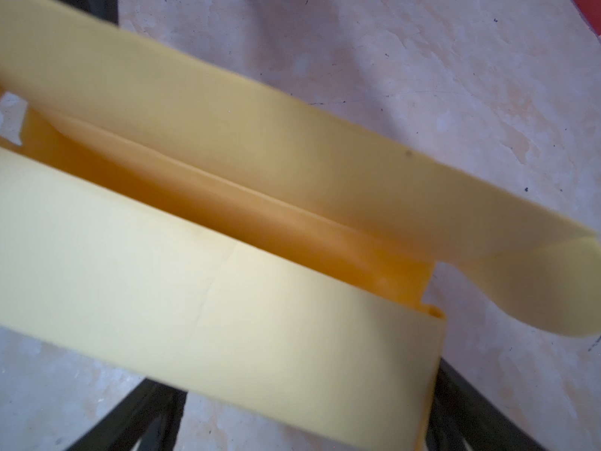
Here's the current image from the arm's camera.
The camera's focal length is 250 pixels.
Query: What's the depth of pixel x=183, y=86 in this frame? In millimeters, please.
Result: Close to 48 mm.
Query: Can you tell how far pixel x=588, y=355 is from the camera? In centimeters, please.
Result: 20.7 cm.
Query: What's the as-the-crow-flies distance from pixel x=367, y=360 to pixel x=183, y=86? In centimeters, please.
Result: 7.7 cm
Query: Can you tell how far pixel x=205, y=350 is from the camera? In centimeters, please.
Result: Pixel x=205, y=350 sits about 6.7 cm away.
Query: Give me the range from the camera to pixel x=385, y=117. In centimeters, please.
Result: I'd estimate 22.2 cm.
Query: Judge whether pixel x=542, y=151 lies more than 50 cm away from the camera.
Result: no
